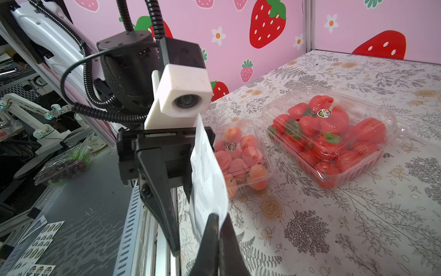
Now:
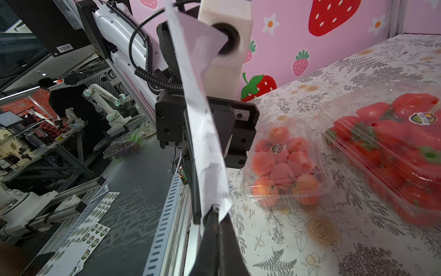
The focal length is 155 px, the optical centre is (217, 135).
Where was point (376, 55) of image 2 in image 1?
[299, 66]
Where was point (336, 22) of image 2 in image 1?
[270, 37]
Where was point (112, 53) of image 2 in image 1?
[47, 58]
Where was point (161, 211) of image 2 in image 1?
[122, 228]
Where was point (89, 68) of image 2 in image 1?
[1, 73]
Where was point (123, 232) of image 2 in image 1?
[75, 264]
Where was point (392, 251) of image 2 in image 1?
[316, 210]
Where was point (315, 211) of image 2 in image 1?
[266, 194]
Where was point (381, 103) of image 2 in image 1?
[303, 103]
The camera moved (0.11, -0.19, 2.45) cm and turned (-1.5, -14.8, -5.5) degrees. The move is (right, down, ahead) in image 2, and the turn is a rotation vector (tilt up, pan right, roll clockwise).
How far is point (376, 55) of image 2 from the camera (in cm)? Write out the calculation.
Match in image 1: (299, 66)
Lens distortion: small, but non-square pixels can throw off triangulation
Depth by eye ≈ 50.4 cm
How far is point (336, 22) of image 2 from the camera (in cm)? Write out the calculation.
Match in image 1: (270, 37)
Lens distortion: small, but non-square pixels can throw off triangulation
Depth by eye ≈ 57.7 cm
